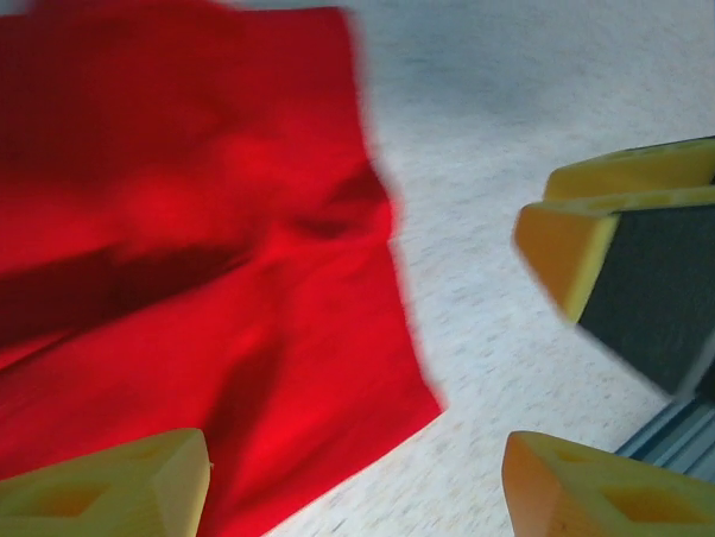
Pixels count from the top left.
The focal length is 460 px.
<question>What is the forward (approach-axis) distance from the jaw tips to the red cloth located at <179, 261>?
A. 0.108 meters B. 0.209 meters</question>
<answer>A</answer>
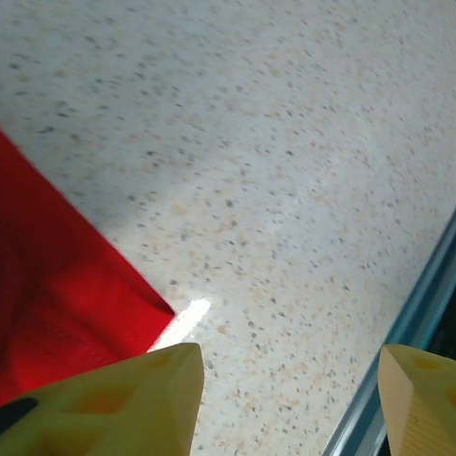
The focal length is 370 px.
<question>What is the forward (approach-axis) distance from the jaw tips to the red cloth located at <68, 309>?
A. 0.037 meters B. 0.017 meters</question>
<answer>A</answer>
